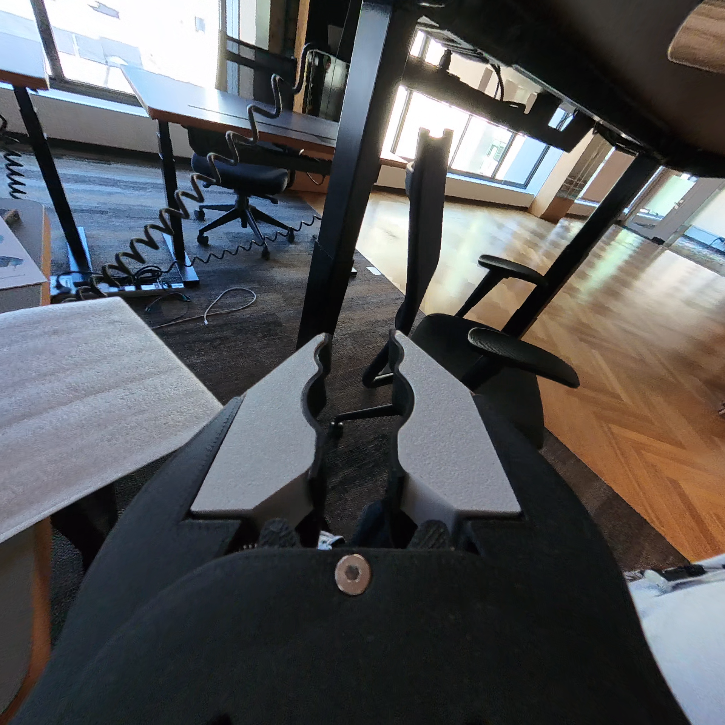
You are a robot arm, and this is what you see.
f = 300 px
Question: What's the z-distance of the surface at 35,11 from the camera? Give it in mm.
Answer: It's about 2029 mm away.

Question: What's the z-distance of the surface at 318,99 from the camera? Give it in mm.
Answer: It's about 3066 mm away.

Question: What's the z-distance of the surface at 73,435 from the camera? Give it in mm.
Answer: It's about 293 mm away.

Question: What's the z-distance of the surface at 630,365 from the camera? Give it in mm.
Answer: It's about 2425 mm away.

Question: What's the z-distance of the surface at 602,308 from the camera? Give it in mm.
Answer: It's about 3211 mm away.

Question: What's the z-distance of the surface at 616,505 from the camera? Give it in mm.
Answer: It's about 1345 mm away.

